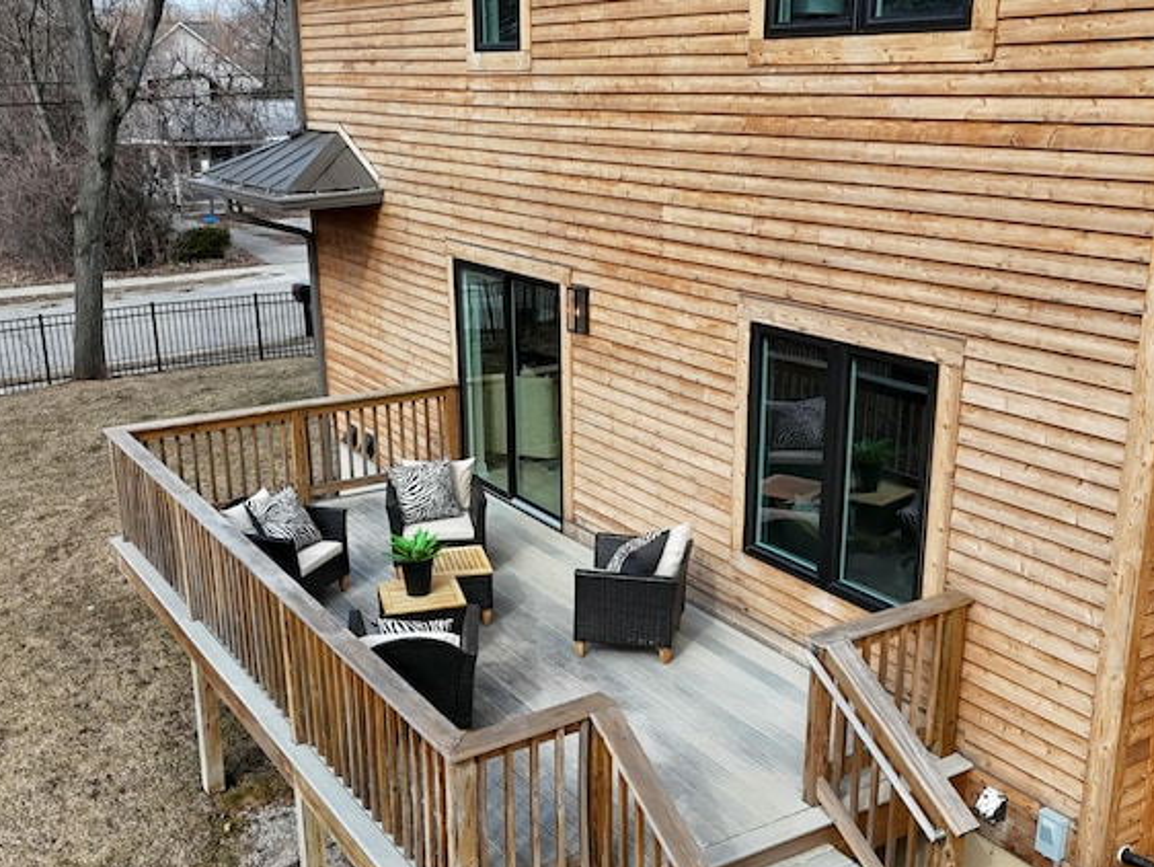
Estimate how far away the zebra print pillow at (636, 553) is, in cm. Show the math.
Endpoints: (604, 568), (667, 530)
Physical size ≈ 43.7 cm
Size in pixels = √((667 − 604)² + (568 − 530)²) = 74 px
Focal length ≈ 1240 px
Depth = focal length × physical size / size in pixels = 1240 × 43.7 / 74 = 732.3 cm
